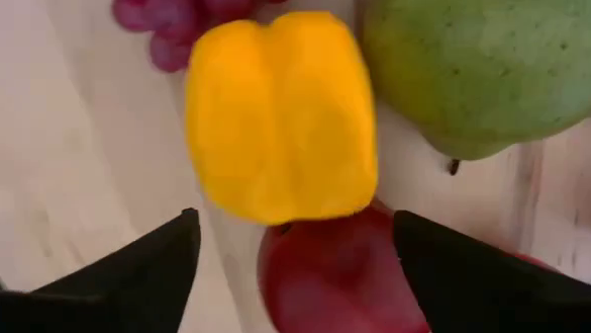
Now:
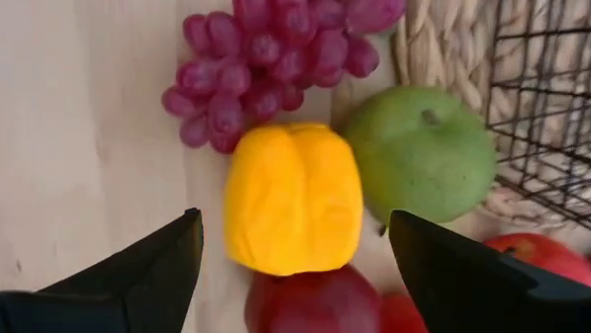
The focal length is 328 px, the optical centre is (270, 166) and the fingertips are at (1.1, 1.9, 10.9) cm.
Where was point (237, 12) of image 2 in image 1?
out of view
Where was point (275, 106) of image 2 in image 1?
out of view
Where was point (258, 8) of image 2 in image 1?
out of view
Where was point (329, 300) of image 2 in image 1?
[347, 258]
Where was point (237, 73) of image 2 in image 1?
out of view
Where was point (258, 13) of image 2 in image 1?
out of view
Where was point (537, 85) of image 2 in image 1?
out of view
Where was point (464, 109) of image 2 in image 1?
out of view
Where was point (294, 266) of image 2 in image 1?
[279, 212]
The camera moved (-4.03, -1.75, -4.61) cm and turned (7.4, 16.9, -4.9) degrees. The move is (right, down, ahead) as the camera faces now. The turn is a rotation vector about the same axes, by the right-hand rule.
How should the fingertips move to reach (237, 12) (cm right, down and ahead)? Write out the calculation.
Match in image 1: out of view, so can't triangulate
Depth by eye ≈ 13.8 cm
Right of the camera = (x − centre x) × depth ÷ focal length = (237 − 270) × 13.8 ÷ 328 = -1.4 cm
Down from the camera = (y − centre y) × depth ÷ focal length = (12 − 166) × 13.8 ÷ 328 = -6.5 cm
Offset = (right, down, depth) − fingertips = (-1.4, -6.5, 13.8) − (1.1, 1.9, 10.9) = (-2.5, -8.4, 2.9) cm
Between the fingers? no
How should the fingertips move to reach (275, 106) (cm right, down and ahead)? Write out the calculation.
Match in image 1: out of view, so can't triangulate
Depth by eye ≈ 15.6 cm
Right of the camera = (x − centre x) × depth ÷ focal length = (275 − 270) × 15.6 ÷ 328 = 0.2 cm
Down from the camera = (y − centre y) × depth ÷ focal length = (106 − 166) × 15.6 ÷ 328 = -2.9 cm
Offset = (right, down, depth) − fingertips = (0.2, -2.9, 15.6) − (1.1, 1.9, 10.9) = (-0.9, -4.8, 4.7) cm
Between the fingers? no
